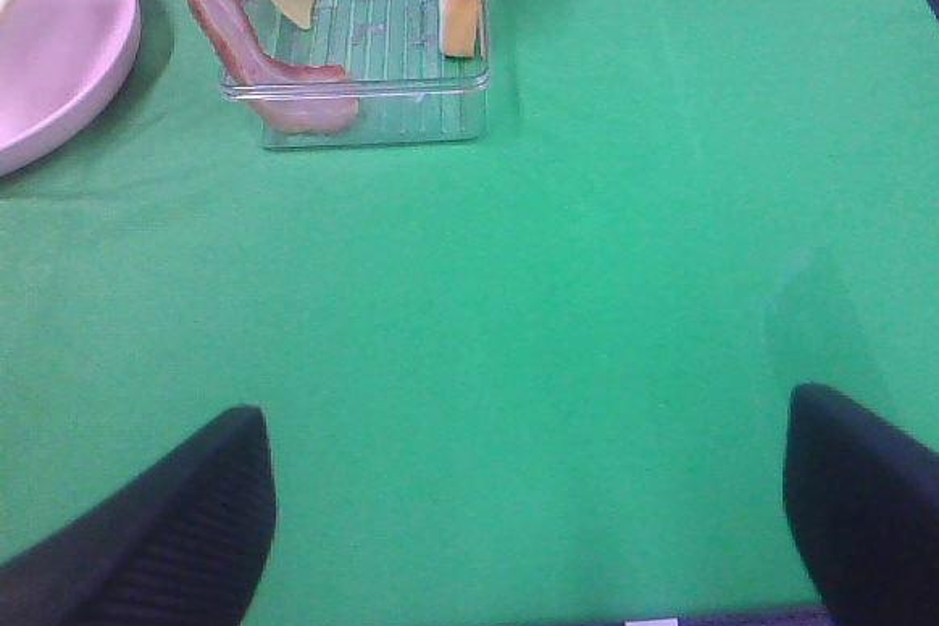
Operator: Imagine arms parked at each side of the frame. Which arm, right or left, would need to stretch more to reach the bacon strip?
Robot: Right
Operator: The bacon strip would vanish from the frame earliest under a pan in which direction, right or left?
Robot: Right
